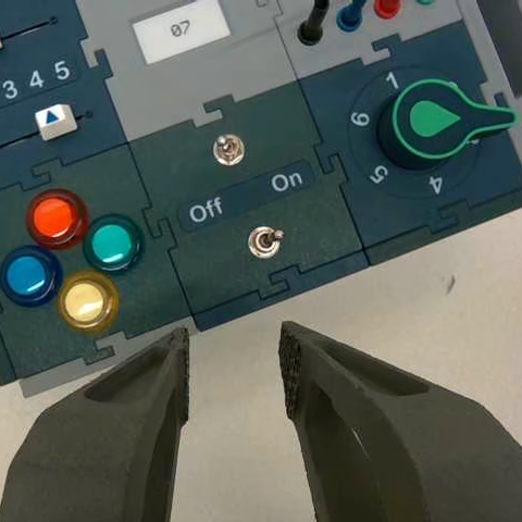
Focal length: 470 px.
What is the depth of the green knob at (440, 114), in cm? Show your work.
True span ≈ 4.1 cm
Edges: (422, 80), (460, 151)
Span in the image = √((460 - 422)² + (151 - 80)²) = 81 px
Distance = focal length · true span / span in the image = 470 · 4.1 / 81 = 23.8 cm
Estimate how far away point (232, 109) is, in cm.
24.8
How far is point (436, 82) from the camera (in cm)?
23.7
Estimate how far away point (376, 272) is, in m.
0.344
